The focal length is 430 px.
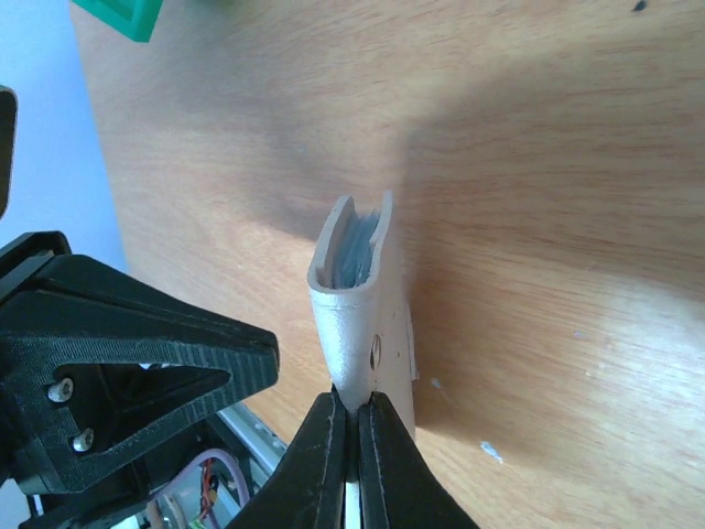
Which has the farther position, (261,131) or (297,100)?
(261,131)

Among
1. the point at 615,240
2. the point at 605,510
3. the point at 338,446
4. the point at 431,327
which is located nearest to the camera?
the point at 338,446

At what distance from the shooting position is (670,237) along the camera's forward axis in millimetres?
96

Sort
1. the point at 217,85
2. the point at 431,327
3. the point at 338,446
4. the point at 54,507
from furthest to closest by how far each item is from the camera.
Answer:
the point at 54,507
the point at 217,85
the point at 431,327
the point at 338,446

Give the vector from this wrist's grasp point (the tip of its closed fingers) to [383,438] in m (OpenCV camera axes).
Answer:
(0.005, -0.005, -0.025)

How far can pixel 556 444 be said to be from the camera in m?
0.132

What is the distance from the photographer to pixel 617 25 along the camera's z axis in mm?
94

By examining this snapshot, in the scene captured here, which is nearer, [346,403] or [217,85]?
[346,403]

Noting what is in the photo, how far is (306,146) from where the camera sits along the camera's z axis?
0.196m

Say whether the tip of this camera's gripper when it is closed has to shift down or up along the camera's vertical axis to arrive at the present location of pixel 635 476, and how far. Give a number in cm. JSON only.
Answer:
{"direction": "down", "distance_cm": 2.4}

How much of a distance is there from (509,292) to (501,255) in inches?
0.46

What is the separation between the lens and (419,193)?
0.494ft

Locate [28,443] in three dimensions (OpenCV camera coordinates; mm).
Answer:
(-94, 53, 125)

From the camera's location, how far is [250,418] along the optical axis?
36.8cm

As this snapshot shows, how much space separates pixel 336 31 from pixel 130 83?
296mm

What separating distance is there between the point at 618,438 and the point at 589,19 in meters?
0.106

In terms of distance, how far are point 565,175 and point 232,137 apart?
192 mm

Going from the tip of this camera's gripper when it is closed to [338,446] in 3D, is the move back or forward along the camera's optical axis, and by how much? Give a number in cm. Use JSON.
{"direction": "back", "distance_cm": 2.3}

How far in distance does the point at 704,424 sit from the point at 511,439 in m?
0.058

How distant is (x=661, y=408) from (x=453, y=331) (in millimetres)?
64

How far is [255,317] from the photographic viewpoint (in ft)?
0.949

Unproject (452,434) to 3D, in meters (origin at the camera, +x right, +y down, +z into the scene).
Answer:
(0.040, 0.067, 0.168)

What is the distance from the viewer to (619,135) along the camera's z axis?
0.099 m

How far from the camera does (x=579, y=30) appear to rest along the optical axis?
0.100 m

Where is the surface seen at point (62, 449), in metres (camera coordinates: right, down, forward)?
(-0.087, 0.057, 0.130)

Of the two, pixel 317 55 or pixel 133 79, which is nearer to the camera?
pixel 317 55

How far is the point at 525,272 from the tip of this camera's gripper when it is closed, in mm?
67
